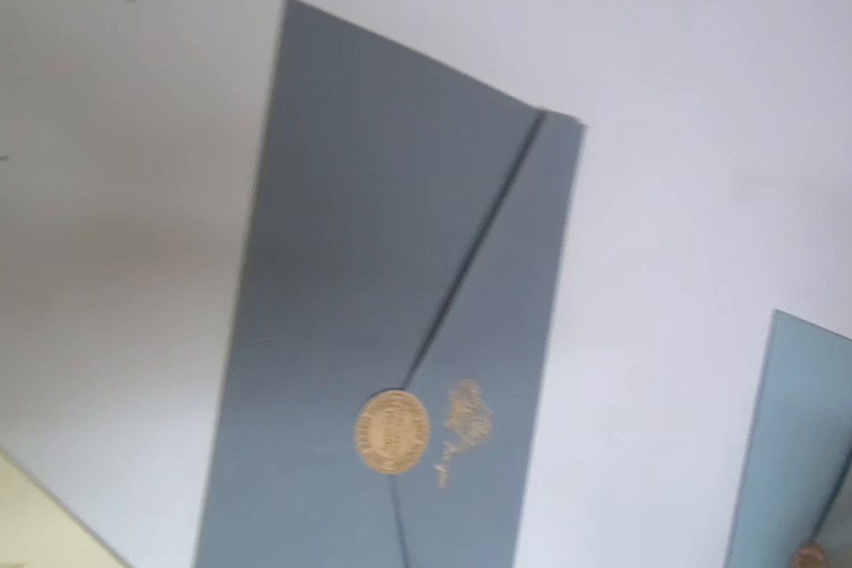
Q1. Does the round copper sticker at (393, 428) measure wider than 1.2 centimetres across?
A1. Yes.

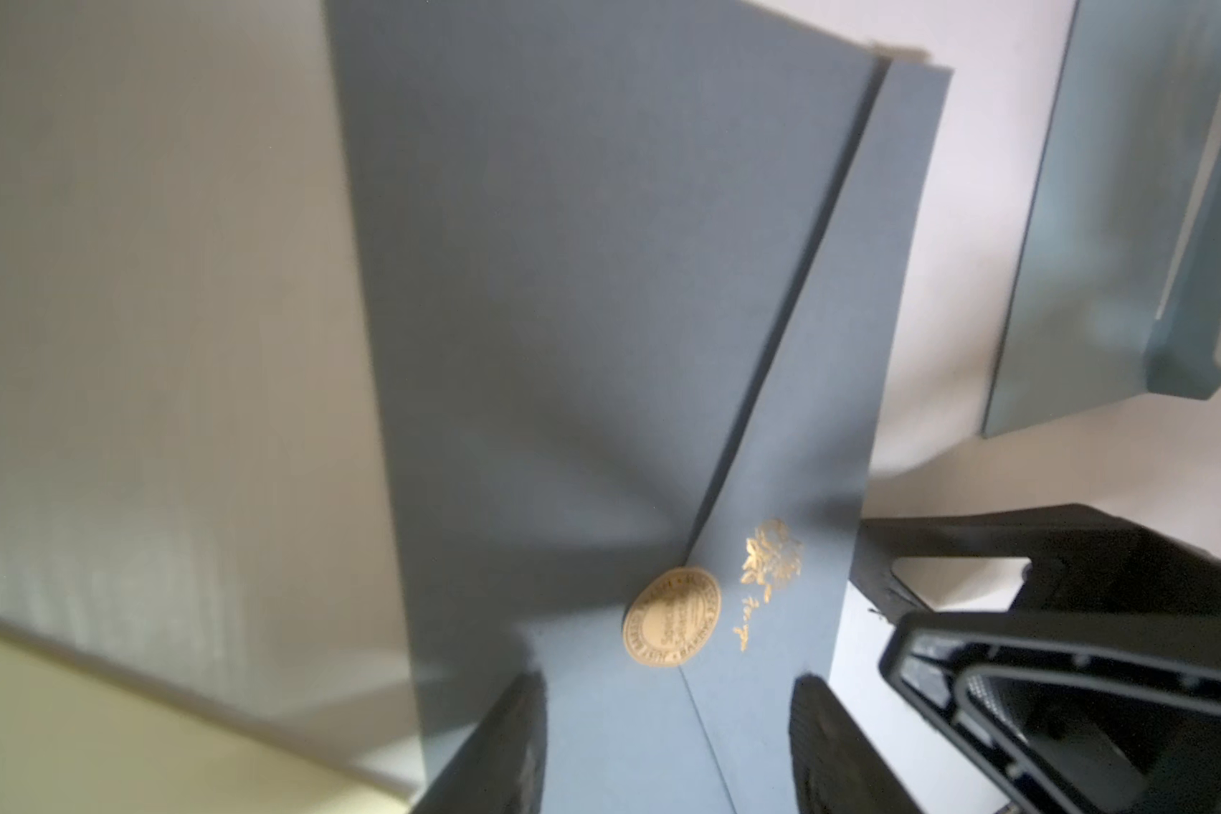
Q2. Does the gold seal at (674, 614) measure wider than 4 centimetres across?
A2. No.

